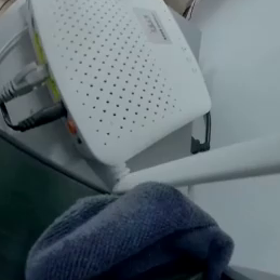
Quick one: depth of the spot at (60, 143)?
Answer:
0.11 m
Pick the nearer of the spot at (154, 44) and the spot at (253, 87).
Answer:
the spot at (154, 44)
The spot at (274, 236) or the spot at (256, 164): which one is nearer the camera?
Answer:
the spot at (256, 164)
